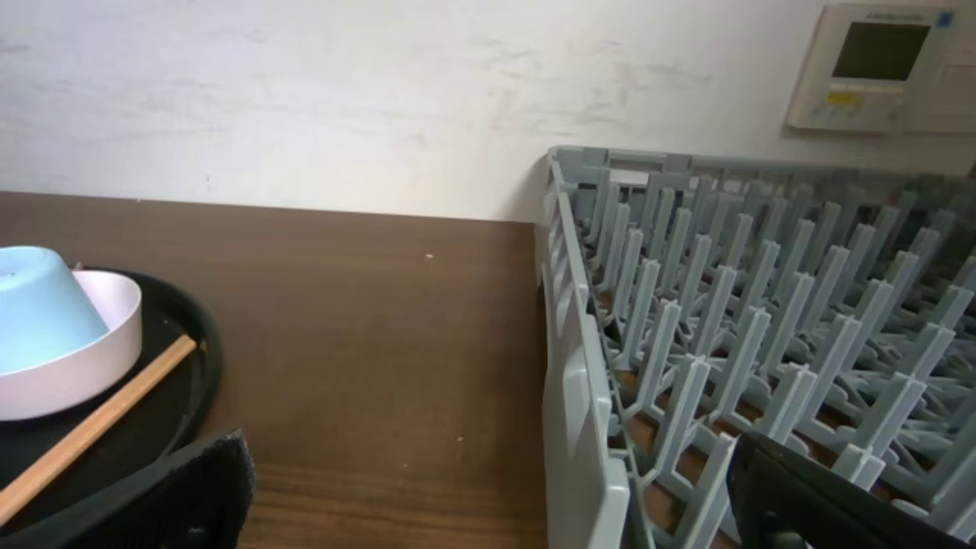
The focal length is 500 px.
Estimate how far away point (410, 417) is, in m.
0.333
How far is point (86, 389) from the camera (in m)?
0.312
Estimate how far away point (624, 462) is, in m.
0.179
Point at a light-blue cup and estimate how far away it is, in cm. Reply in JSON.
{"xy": [52, 322], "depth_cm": 30.3}
